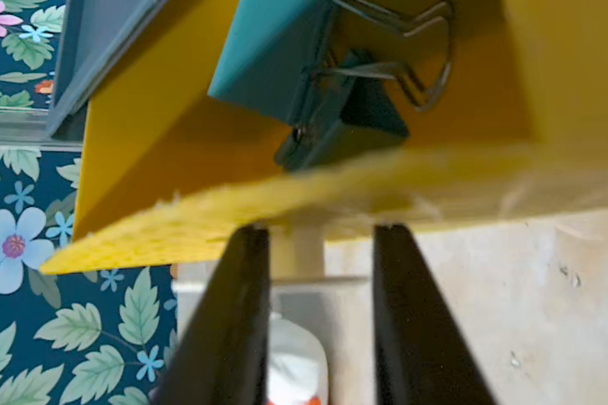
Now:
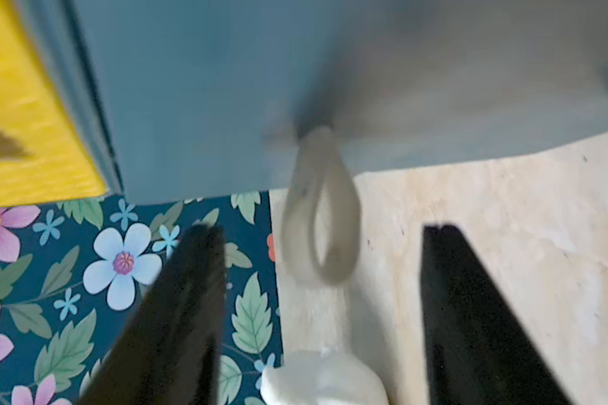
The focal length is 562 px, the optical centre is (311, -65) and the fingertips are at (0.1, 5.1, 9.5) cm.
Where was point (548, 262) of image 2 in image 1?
[510, 231]
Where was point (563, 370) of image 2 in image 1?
[511, 310]
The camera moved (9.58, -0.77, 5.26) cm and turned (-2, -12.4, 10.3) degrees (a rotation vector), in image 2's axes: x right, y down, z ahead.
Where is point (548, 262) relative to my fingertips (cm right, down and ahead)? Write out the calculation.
Match in image 1: (510, 231)
Lens distortion: small
Without the rotation = (510, 231) rotated by (2, 12.4, -10.3) degrees = (711, 184)
Shift in x = 711 − 548 = 163 px
Pixels from centre = 711 − 311 = 400 px
Depth = (focal length × move right − pixels from centre × move ahead) / shift = (562 × 9.58 − 400 × 5.26) / 163 = (5383.96 − 2104) / 163 = 3279.96 / 163 = 20.1 cm
Right of the camera ≈ 8.4 cm
Down from the camera ≈ 11.0 cm
Offset = (right, down, depth) − fingertips = (8.4, 11.0, 20.1) − (0.1, 5.1, 9.5) = (8.3, 5.9, 10.6) cm
Is that point where the fingertips would close? no
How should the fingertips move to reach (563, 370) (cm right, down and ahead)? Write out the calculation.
Match in image 1: (511, 310)
Lens distortion: small
Without the rotation = (511, 310) rotated by (2, 12.4, -10.3) degrees = (727, 269)
Shift in x = 727 − 563 = 164 px
Pixels from centre = 727 − 311 = 416 px
Depth = (focal length × move right − pixels from centre × move ahead) / shift = (562 × 9.58 − 416 × 5.26) / 164 = (5383.96 − 2188.16) / 164 = 3195.8 / 164 = 19.5 cm
Right of the camera ≈ 8.7 cm
Down from the camera ≈ 14.2 cm
Offset = (right, down, depth) − fingertips = (8.7, 14.2, 19.5) − (0.1, 5.1, 9.5) = (8.6, 9.1, 10.0) cm
Is that point where the fingertips would close? no
